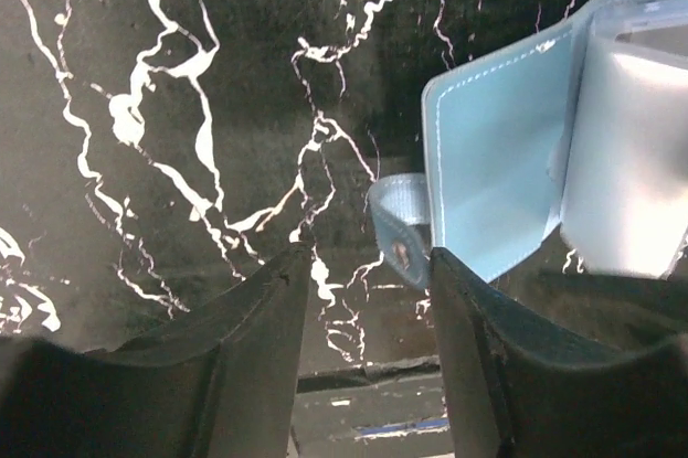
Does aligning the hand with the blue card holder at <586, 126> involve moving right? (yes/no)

Yes

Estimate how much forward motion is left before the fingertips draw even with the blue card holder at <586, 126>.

Around 5.0 centimeters forward.

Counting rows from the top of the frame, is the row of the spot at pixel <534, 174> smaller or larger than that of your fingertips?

The row number is smaller for the spot at pixel <534, 174>.

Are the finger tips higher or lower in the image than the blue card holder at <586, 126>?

The finger tips are lower in the image.

